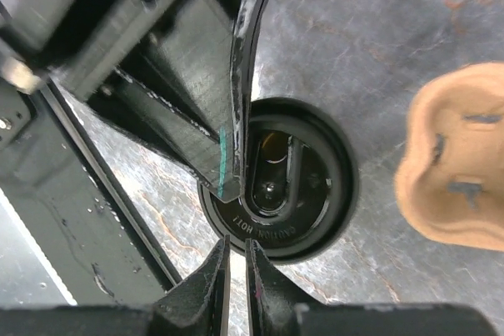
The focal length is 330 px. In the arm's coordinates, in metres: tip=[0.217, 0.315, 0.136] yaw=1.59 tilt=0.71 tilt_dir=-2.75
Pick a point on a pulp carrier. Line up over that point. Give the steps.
Pulp carrier: pixel (456, 162)
Going straight down, the gripper lands at: (252, 229)
Offset right in the picture: about 0.120 m
Offset up in the picture: about 0.029 m
Picture right, in the arm's axes = (cos(yaw), sin(yaw)) = (cos(1.59), sin(1.59)) = (-0.019, 1.000)
Picture up, in the arm's axes = (-sin(yaw), cos(yaw)) = (-1.000, -0.019)
Move = offset right * picture right + offset up * picture up = 0.120 * (-0.019, 1.000) + 0.029 * (-1.000, -0.019) = (-0.031, 0.119) m
Target = tip + move = (0.217, 0.315) + (-0.031, 0.119) = (0.186, 0.434) m
Length of the move = sqrt((-0.031)^2 + 0.119^2) = 0.123 m
Already lined up (within 0.02 m)? 0.123 >= 0.02, so no
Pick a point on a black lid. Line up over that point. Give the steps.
Black lid: pixel (318, 179)
Going straight down, the gripper lands at: (252, 229)
Offset right in the picture: about 0.034 m
Offset up in the picture: about 0.028 m
Picture right, in the arm's axes = (cos(yaw), sin(yaw)) = (cos(1.59), sin(1.59)) = (-0.019, 1.000)
Picture up, in the arm's axes = (-sin(yaw), cos(yaw)) = (-1.000, -0.019)
Move = offset right * picture right + offset up * picture up = 0.034 * (-0.019, 1.000) + 0.028 * (-1.000, -0.019) = (-0.029, 0.033) m
Target = tip + move = (0.217, 0.315) + (-0.029, 0.033) = (0.188, 0.348) m
Length of the move = sqrt((-0.029)^2 + 0.033^2) = 0.044 m
Already lined up (within 0.02 m)? 0.044 >= 0.02, so no
